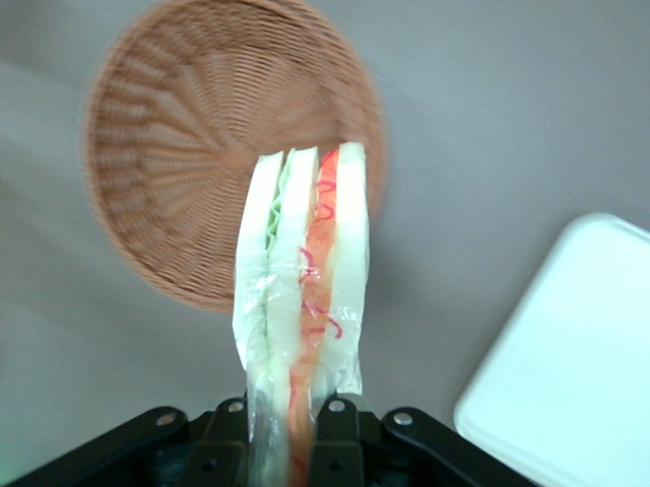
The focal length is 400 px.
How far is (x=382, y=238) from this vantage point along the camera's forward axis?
0.40m

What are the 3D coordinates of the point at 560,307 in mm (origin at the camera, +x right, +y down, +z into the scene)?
(227, 58, 383)

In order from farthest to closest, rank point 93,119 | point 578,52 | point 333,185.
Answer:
1. point 93,119
2. point 578,52
3. point 333,185

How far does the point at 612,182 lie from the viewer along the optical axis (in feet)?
1.18

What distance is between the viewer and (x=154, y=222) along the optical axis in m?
0.42

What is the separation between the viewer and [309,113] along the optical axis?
1.264ft

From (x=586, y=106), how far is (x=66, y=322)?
60.8cm

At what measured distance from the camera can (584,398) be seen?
1.288 ft

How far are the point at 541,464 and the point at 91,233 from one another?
55.5 centimetres

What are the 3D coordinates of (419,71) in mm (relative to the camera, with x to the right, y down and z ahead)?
(87, -169, 372)

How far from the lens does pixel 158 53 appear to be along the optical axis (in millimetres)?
380

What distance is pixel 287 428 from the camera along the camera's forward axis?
0.11 metres

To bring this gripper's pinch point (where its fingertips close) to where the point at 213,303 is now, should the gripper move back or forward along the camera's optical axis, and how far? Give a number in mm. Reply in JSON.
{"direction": "forward", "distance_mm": 216}

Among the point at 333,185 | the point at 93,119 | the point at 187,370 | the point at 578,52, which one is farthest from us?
the point at 187,370

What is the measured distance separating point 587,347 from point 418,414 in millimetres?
362

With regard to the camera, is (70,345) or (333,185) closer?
(333,185)

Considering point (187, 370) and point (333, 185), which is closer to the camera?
point (333, 185)

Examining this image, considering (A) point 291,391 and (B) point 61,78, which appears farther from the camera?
(B) point 61,78

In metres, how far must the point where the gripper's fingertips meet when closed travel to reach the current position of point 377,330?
0.27

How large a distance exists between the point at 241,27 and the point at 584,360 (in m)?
0.46

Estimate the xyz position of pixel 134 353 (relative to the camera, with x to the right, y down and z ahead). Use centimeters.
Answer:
(-23.2, 12.6, 47.0)

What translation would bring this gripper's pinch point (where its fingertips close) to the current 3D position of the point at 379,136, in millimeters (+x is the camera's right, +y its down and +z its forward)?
(56, -148, 173)

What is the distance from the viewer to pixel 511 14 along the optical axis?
353mm

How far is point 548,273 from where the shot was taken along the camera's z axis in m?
0.38

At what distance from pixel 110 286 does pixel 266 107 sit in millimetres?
278

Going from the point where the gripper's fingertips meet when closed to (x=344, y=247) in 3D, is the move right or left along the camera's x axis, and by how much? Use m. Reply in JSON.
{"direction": "right", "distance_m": 0.018}

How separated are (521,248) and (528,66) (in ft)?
0.55
